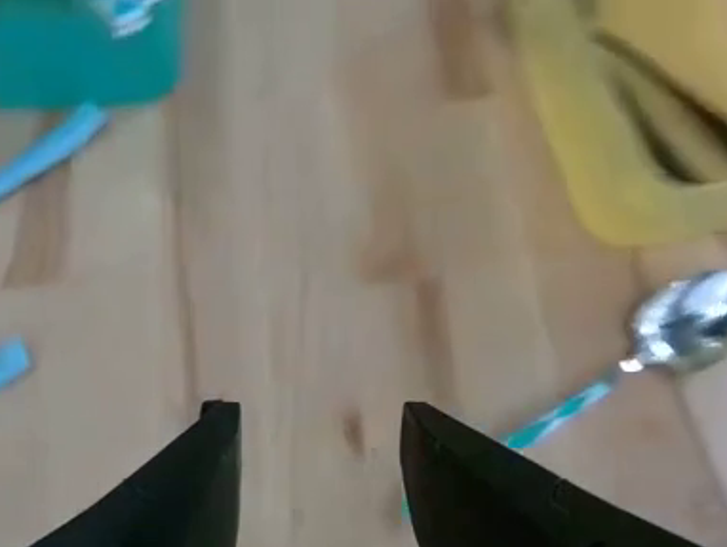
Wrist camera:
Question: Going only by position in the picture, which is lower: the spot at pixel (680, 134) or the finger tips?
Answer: the finger tips

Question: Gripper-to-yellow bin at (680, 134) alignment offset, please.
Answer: right: 188 mm, up: 39 mm

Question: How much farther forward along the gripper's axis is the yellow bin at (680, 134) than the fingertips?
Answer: approximately 222 mm

